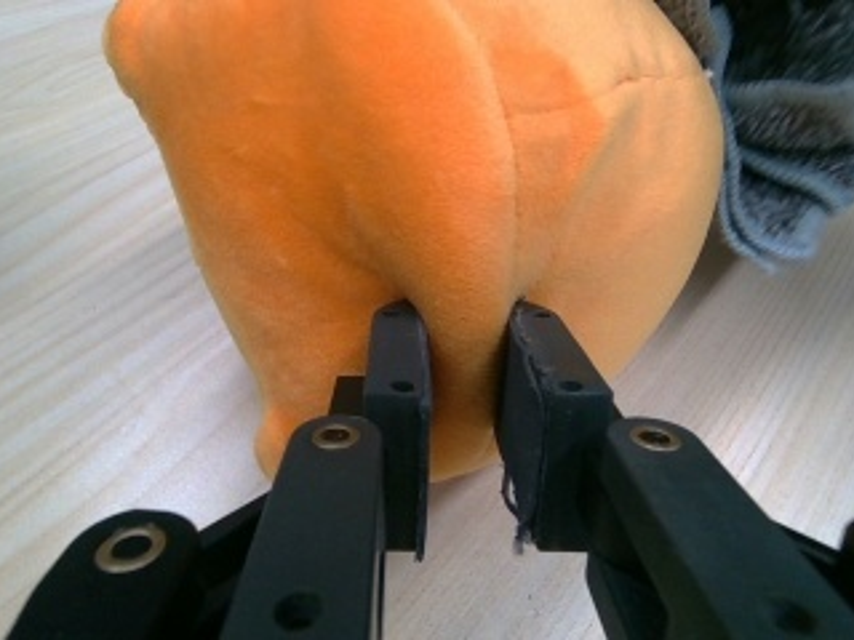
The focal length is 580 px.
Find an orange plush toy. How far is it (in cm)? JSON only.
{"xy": [447, 153], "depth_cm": 8.4}
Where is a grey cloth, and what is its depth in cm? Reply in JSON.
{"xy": [799, 57], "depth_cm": 15.2}
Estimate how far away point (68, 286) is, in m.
0.18
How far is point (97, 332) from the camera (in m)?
0.17
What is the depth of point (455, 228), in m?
0.09
